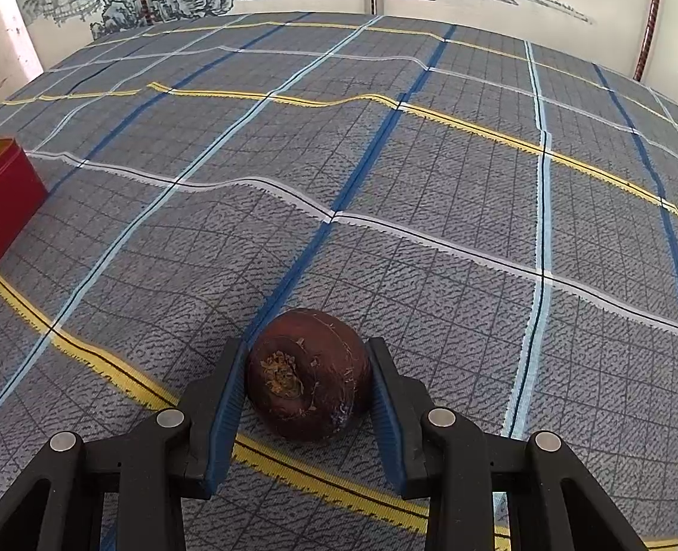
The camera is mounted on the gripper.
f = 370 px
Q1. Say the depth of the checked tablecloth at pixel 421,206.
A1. It's about 0.178 m away.

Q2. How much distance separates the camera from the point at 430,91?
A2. Depth: 0.259 m.

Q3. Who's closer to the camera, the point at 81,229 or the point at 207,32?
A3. The point at 81,229 is nearer the lens.

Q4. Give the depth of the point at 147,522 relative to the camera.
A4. Its depth is about 0.047 m.

